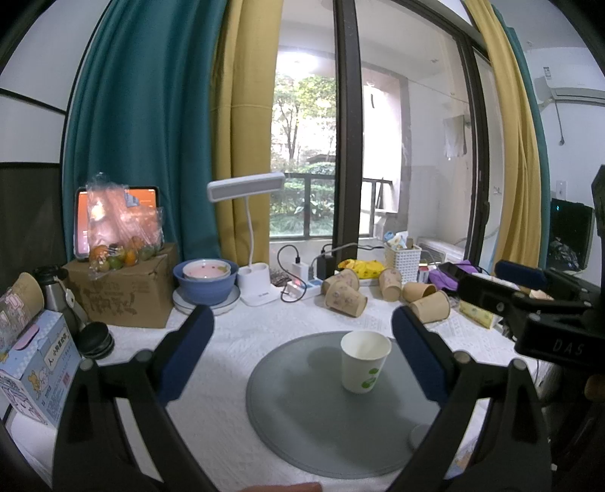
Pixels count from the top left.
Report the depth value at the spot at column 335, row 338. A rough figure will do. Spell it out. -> forty-three centimetres
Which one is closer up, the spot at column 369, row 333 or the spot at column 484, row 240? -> the spot at column 369, row 333
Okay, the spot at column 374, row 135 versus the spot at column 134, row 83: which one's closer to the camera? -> the spot at column 134, row 83
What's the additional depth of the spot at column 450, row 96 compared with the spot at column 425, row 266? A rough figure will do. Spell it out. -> twelve centimetres
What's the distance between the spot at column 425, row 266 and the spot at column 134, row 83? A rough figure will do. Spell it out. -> one hundred three centimetres
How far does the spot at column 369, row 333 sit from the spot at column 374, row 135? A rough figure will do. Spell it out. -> seventy-one centimetres
